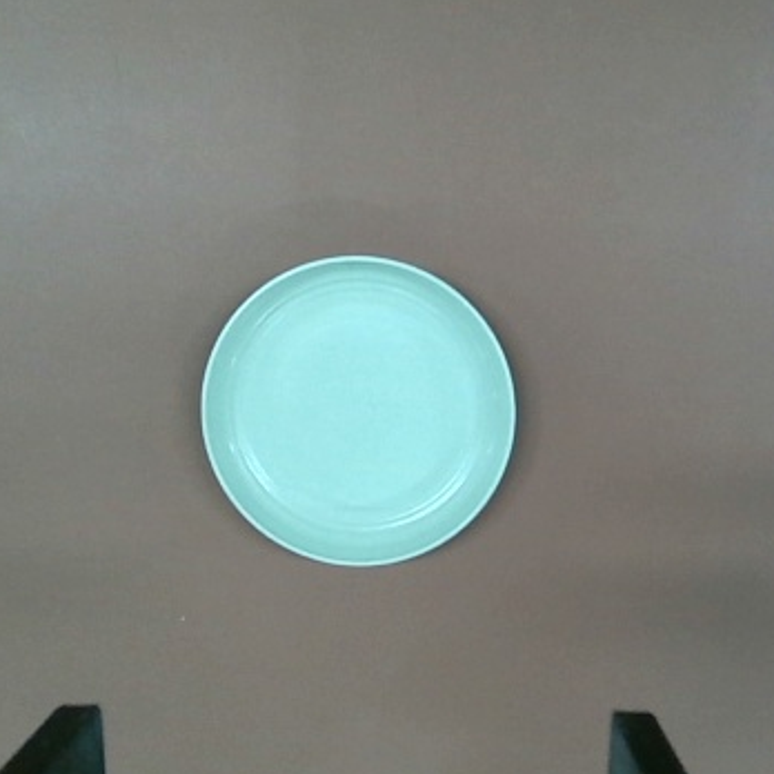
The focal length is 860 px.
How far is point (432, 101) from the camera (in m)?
0.54
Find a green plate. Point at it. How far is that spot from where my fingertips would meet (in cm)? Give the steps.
Where the fingertips would meet: at (364, 730), depth ≈ 16.4 cm
Green plate: at (359, 410), depth ≈ 56.5 cm
Forward = object depth − fingertip depth = 56.5 − 16.4 = 40.1 cm
Right of the fingertips ≈ -3.0 cm
Down from the fingertips ≈ -6.4 cm
Total distance = √(forward² + right² + down²) = √(40.1² + (-3.0)² + (-6.4)²) = 40.7 cm
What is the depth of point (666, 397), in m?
0.56
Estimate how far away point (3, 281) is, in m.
0.56
